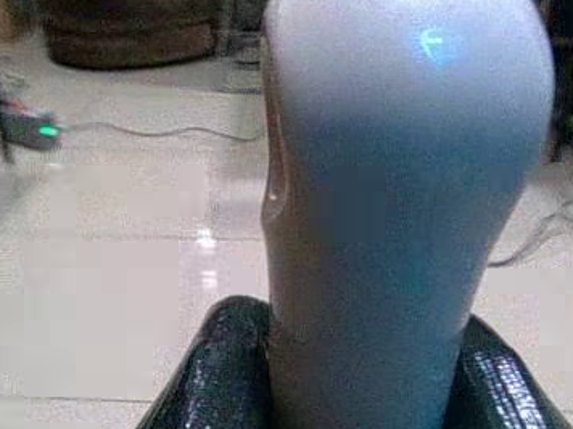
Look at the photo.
**Question:** So how far away from us is the broom handle seen at [401, 124] in this picture?
**Answer:** Roughly 58mm

**Question:** Between the spot at pixel [290, 383] and the broom handle seen at [401, 124], what's the distance?
**Answer:** Roughly 28mm

**Question:** how far is the spot at pixel [276, 164] from the spot at pixel [287, 114] in real life
**Answer:** Roughly 5mm

**Question:** Depth to the spot at pixel [290, 383], please.
**Answer:** Roughly 66mm

**Question:** At what distance from the camera does the spot at pixel [287, 114] appear?
**Answer:** Roughly 61mm

